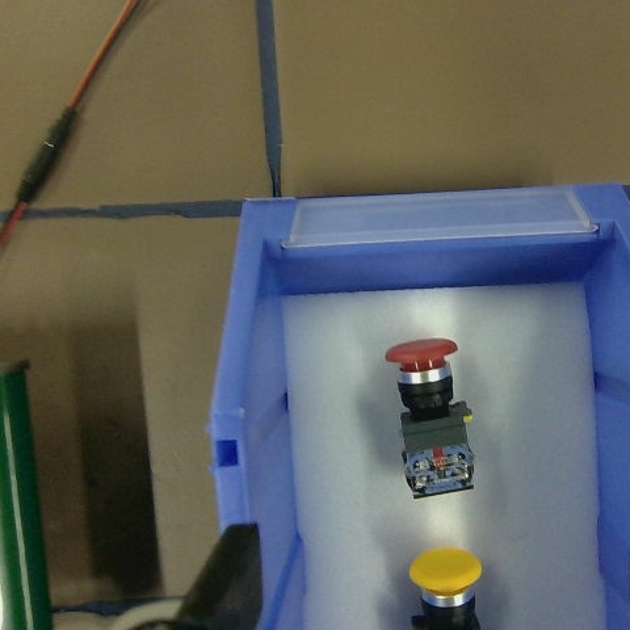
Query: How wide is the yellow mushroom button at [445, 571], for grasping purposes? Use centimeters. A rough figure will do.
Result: 3 cm
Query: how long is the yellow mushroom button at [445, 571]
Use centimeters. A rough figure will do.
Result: 4 cm
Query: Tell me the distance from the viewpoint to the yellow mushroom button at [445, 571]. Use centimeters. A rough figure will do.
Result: 33 cm
